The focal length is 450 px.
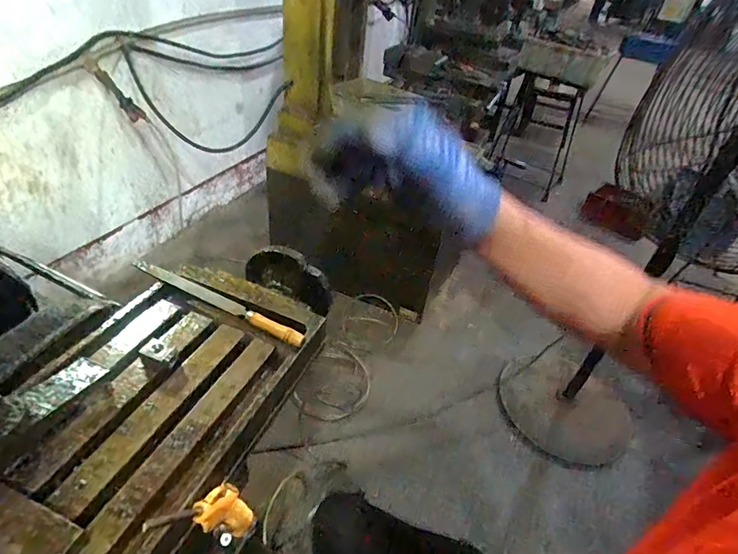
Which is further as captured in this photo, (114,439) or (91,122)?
(91,122)

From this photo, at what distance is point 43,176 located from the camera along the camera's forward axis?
151.1 centimetres

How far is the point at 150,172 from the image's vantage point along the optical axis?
190.0 cm

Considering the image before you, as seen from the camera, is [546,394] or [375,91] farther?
[546,394]

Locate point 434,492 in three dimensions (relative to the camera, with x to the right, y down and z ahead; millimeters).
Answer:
(211, 699, 1456)

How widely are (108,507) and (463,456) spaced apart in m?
1.324

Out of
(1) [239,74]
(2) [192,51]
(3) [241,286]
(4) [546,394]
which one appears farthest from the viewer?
(1) [239,74]

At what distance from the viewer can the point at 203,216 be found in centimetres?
228.4

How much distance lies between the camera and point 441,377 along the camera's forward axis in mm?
1649

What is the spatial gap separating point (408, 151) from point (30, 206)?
4.158 feet

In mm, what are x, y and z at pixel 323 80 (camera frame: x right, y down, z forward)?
(-160, -680, 1560)

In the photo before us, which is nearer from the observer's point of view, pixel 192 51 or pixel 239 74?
pixel 192 51

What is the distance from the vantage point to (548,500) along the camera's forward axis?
1436 millimetres

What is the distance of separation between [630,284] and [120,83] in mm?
1794

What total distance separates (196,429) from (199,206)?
1.956 m

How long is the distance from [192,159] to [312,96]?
794mm

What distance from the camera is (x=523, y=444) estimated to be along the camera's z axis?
1.530 metres

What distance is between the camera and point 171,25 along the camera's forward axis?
5.745 feet

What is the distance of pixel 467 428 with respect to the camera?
156.7cm

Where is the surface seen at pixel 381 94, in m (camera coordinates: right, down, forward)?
(0.034, -0.506, 1.248)

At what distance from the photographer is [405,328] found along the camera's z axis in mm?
1761

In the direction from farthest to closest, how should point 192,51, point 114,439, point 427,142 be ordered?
point 192,51 → point 427,142 → point 114,439

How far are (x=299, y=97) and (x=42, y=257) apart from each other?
1.070m
